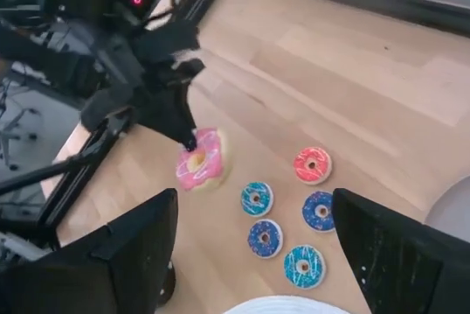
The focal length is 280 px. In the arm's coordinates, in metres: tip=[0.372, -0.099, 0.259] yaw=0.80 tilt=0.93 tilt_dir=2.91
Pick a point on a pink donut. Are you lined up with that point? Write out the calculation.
Pink donut: at (201, 169)
Going straight down, the gripper lands at: (378, 251)
Gap right in the image ≈ -0.142 m
Gap up in the image ≈ 0.083 m
Image right, in the arm's axes = (cos(yaw), sin(yaw)) = (cos(0.80), sin(0.80)) = (0.697, 0.717)
Image up, in the arm's axes = (-sin(yaw), cos(yaw)) = (-0.717, 0.697)
Move = gap right * image right + gap up * image up = -0.142 * (0.697, 0.717) + 0.083 * (-0.717, 0.697) = (-0.158, -0.044) m
Goal = tip + move = (0.372, -0.099) + (-0.158, -0.044) = (0.214, -0.143) m
Length of the move = sqrt((-0.158)^2 + (-0.044)^2) = 0.164 m
Lined up (within 0.02 m)? 0.164 >= 0.02, so no
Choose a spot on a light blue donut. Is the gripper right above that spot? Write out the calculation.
Light blue donut: at (257, 195)
Going straight down, the gripper lands at: (378, 251)
Gap right in the image ≈ -0.143 m
Gap up in the image ≈ 0.081 m
Image right, in the arm's axes = (cos(yaw), sin(yaw)) = (cos(0.80), sin(0.80)) = (0.697, 0.717)
Image up, in the arm's axes = (-sin(yaw), cos(yaw)) = (-0.717, 0.697)
Move = gap right * image right + gap up * image up = -0.143 * (0.697, 0.717) + 0.081 * (-0.717, 0.697) = (-0.158, -0.046) m
Goal = tip + move = (0.372, -0.099) + (-0.158, -0.046) = (0.214, -0.145) m
Length of the move = sqrt((-0.158)^2 + (-0.046)^2) = 0.165 m
Lined up (within 0.02 m)? 0.165 >= 0.02, so no
